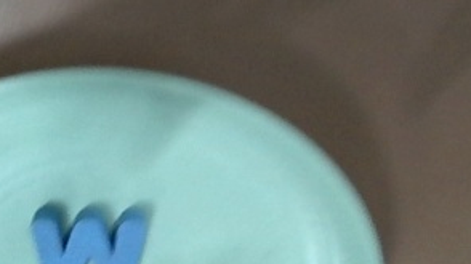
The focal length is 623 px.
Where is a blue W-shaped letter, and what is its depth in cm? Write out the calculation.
Location: (88, 244)
Edges: (36, 248), (142, 251)
Apparent span = sqrt((142 - 36)^2 + (251 - 248)^2) = 106 px
True span: about 3.7 cm
Distance from the camera = focal length * true span / apparent span = 623 * 3.7 / 106 = 21.7 cm
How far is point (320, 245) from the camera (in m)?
0.234
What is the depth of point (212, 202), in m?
0.223
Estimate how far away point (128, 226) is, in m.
0.217
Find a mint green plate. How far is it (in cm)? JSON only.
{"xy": [246, 195], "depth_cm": 22.3}
